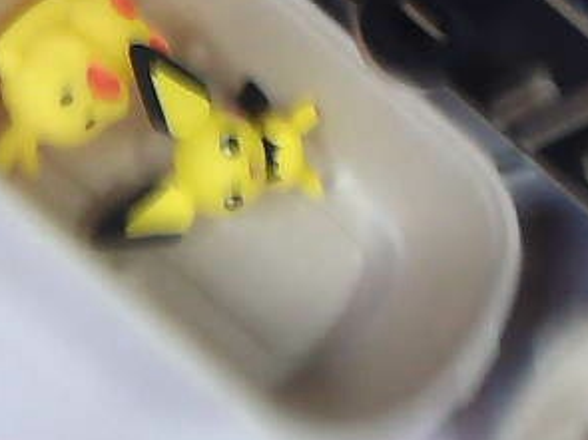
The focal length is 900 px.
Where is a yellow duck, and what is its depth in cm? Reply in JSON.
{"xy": [60, 60], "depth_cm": 26.2}
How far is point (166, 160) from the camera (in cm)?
30.3
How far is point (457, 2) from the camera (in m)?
0.254
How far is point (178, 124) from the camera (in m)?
0.278
